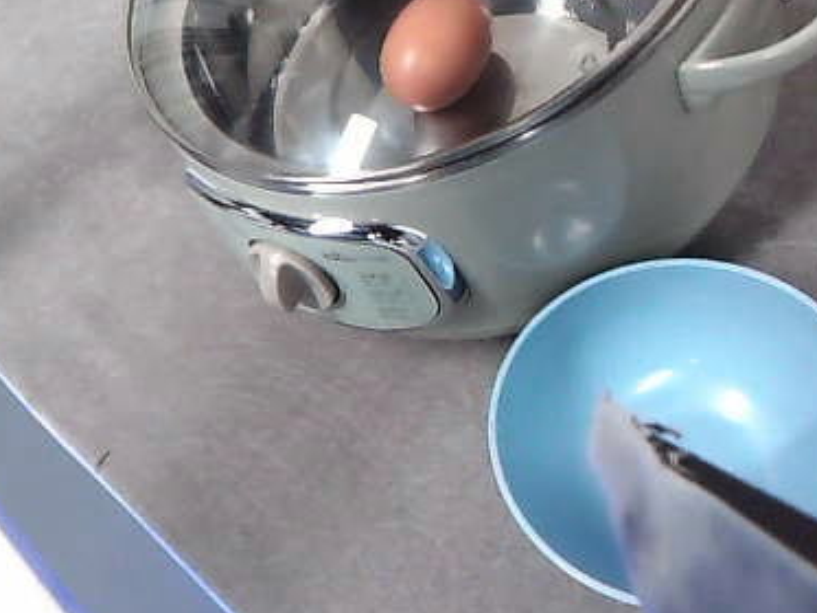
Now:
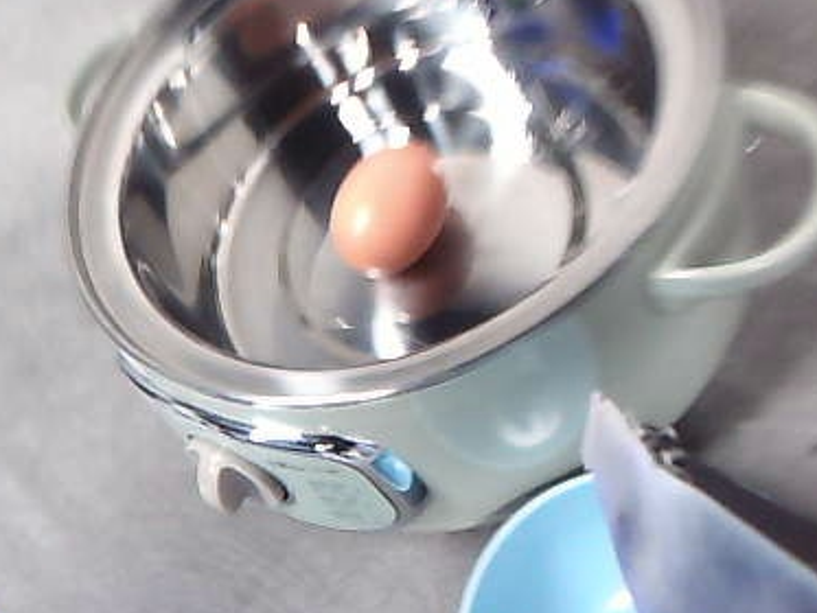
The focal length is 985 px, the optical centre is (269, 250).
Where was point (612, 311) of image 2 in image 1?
[640, 103]
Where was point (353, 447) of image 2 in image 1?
[401, 236]
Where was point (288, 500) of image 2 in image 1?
[339, 300]
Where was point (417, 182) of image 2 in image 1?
[462, 24]
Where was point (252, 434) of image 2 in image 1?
[310, 228]
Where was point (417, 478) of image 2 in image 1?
[457, 270]
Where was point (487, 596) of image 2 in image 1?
[520, 379]
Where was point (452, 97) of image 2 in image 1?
out of view
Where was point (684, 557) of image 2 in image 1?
on the gripper
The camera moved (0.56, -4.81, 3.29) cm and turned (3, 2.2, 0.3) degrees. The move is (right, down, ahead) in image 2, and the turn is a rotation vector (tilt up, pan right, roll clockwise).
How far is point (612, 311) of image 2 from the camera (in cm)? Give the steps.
In image 1: (640, 103)
Lens distortion: small
Without the rotation = (640, 103) rotated by (-3, -2.2, -0.3) degrees = (595, 155)
Parallax in y = 155 - 311 = -156 px
Pixels from centre = 155 - 250 = -95 px
Depth = (focal length · move down - pixels from centre · move ahead) / parallax = (985 · (-4.81) - (-95) · 3.29) / (-156) = (-4737.85 - (-312.55)) / (-156) = -4425.3 / (-156) = 28.4 cm
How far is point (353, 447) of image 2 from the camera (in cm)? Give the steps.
In image 1: (401, 236)
Lens distortion: small
Without the rotation = (401, 236) rotated by (-3, -2.2, -0.3) degrees = (363, 287)
Parallax in y = 287 - 447 = -160 px
Pixels from centre = 287 - 250 = 37 px
Depth = (focal length · move down - pixels from centre · move ahead) / parallax = (985 · (-4.81) - 37 · 3.29) / (-160) = (-4737.85 - 121.73) / (-160) = -4859.58 / (-160) = 30.4 cm
